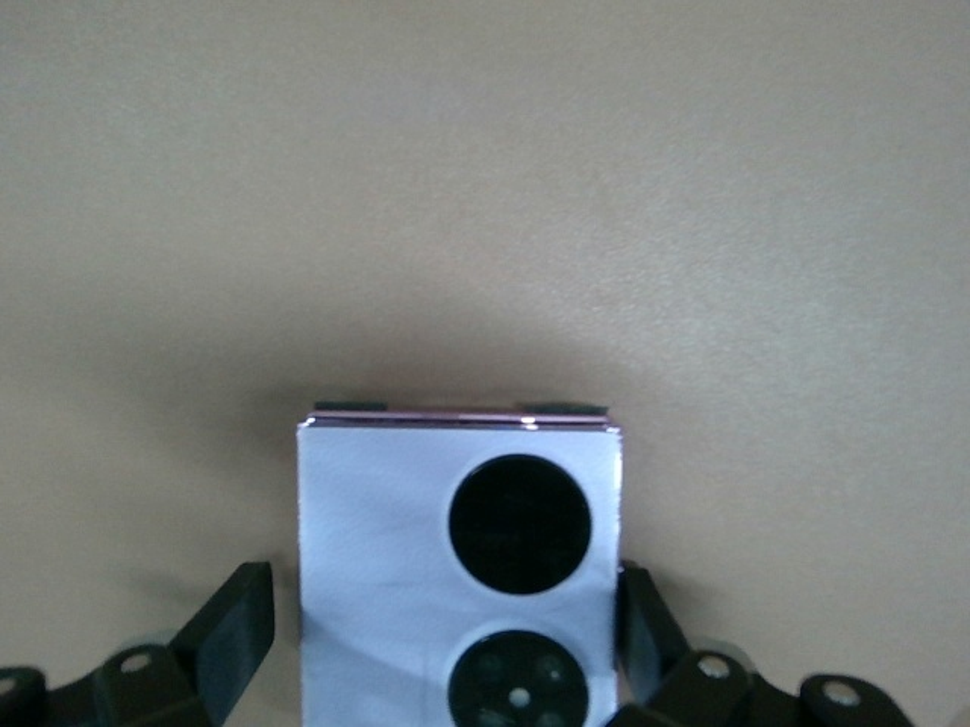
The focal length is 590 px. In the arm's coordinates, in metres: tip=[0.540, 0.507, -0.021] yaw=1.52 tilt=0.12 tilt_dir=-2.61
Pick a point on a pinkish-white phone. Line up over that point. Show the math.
Pinkish-white phone: at (456, 568)
Where the gripper would land: (450, 579)
Error right in the image ≈ 0.005 m
Error up in the image ≈ 0.014 m
Image right, in the arm's axes = (cos(yaw), sin(yaw)) = (cos(1.52), sin(1.52)) = (0.051, 0.999)
Image up, in the arm's axes = (-sin(yaw), cos(yaw)) = (-0.999, 0.051)
Move = error right × image right + error up × image up = 0.005 × (0.051, 0.999) + 0.014 × (-0.999, 0.051) = (-0.014, 0.006) m
Target = tip + move = (0.540, 0.507) + (-0.014, 0.006) = (0.526, 0.513) m
Length of the move = √((-0.014)² + 0.006²) = 0.015 m
Lined up before the move (within 0.02 m)? 0.015 < 0.02, so yes
